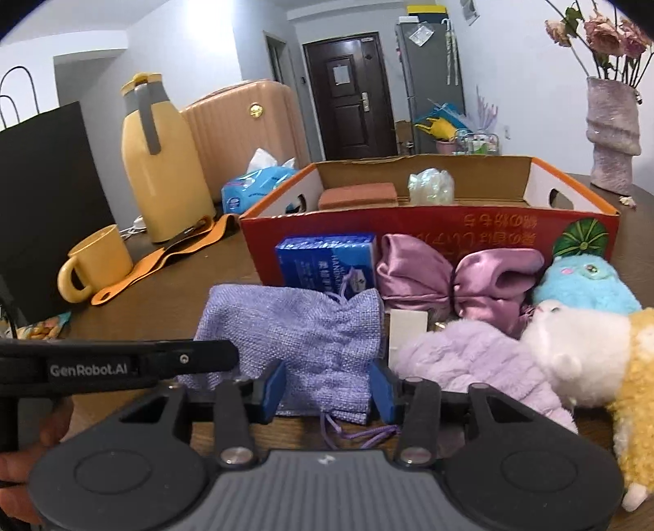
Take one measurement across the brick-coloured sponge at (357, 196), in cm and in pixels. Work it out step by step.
True size: about 10.1 cm
Endpoints: (318, 199), (397, 194)
Size in pixels = sqrt((397 - 318)^2 + (199 - 194)^2) = 79 px
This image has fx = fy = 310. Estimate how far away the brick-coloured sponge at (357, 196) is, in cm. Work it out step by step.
Depth = focal length * true size / size in pixels = 310 * 10.1 / 79 = 39.6 cm
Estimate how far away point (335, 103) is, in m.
4.060
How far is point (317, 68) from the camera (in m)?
3.758
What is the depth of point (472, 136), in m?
1.720
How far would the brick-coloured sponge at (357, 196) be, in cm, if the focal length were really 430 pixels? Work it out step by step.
Depth = focal length * true size / size in pixels = 430 * 10.1 / 79 = 55.0 cm
